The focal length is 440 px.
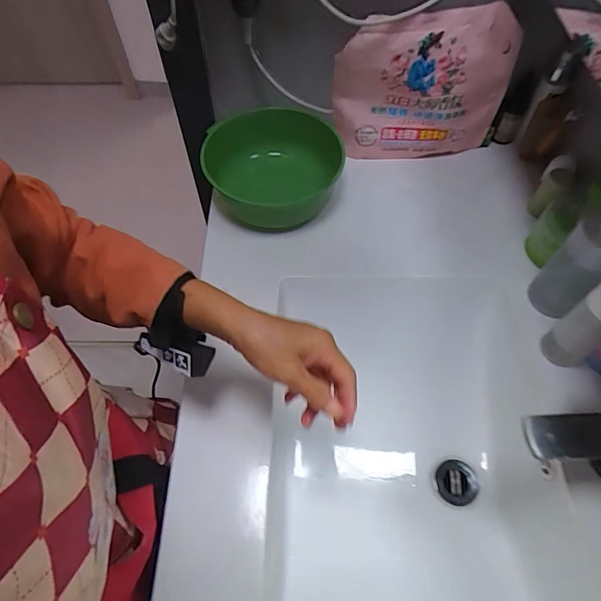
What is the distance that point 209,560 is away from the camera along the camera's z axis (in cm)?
43.8

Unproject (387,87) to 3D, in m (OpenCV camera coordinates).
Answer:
(0.121, -0.295, 0.609)

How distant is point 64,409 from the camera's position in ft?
0.838

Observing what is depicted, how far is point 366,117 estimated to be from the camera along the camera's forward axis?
64.6 cm

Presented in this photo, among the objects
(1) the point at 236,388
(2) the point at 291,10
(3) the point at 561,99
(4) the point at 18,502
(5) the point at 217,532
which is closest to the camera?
(4) the point at 18,502

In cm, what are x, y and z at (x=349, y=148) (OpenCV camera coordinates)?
(7.9, -24.6, 71.6)

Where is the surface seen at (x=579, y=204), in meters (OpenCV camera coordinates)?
(0.346, -0.120, 0.547)

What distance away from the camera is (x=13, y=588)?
197 mm

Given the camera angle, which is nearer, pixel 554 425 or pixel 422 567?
pixel 554 425

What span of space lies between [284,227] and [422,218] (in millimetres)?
201

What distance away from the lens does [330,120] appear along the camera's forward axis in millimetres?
686

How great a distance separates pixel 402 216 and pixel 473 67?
8.52 inches

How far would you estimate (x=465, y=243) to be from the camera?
62.5cm

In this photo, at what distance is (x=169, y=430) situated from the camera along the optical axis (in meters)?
0.683

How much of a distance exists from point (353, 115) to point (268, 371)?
45.4cm

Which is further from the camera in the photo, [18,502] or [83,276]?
[83,276]

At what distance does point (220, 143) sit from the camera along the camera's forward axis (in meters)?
0.700

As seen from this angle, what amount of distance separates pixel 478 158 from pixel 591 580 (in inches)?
23.40

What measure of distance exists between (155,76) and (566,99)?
1.889 metres

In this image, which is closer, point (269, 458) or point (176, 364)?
point (176, 364)

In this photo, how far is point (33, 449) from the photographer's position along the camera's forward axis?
0.688 feet

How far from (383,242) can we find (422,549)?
1.321 ft

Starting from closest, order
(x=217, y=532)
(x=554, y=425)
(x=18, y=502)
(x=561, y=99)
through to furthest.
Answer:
1. (x=18, y=502)
2. (x=554, y=425)
3. (x=217, y=532)
4. (x=561, y=99)
